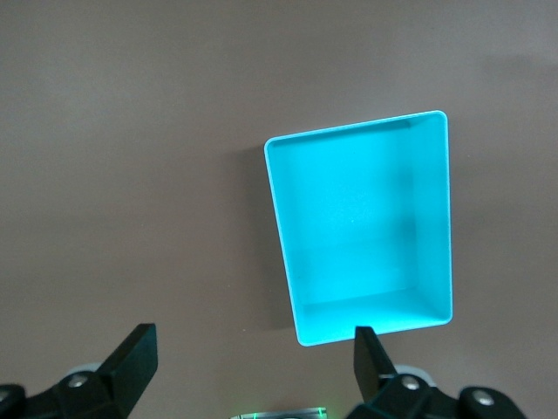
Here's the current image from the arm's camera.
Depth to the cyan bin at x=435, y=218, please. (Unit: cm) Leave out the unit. 49.2
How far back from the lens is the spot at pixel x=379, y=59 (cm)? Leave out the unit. 50.7
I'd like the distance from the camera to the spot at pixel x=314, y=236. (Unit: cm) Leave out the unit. 57.8
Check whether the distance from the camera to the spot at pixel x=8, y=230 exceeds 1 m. nope
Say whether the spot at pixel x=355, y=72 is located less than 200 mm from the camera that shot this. nope
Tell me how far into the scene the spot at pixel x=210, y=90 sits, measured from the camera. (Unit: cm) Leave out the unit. 51.3
